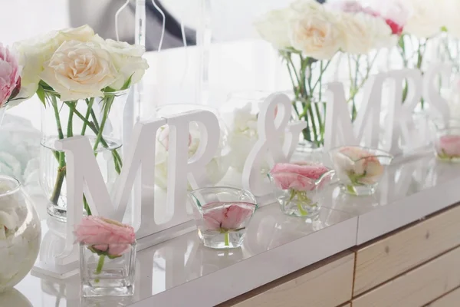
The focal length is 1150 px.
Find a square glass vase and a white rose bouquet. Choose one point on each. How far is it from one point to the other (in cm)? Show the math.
Square glass vase: pixel (107, 270), depth ≈ 129.8 cm
White rose bouquet: pixel (79, 94), depth ≈ 131.3 cm
Difference in the image plane ≈ 20.3 cm
Depth difference = 131.3 − 129.8 = 1.5 cm
Straight-line distance = √(difference in the image plane² + depth difference²) = √(20.3² + 1.5²) = 20.4 cm
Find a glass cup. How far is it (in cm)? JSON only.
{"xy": [222, 215], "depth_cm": 141.3}
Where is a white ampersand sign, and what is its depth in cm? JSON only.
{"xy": [271, 141], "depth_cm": 159.1}
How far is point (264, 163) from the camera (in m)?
1.645
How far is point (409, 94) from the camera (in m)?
1.886
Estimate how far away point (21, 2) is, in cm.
151.2
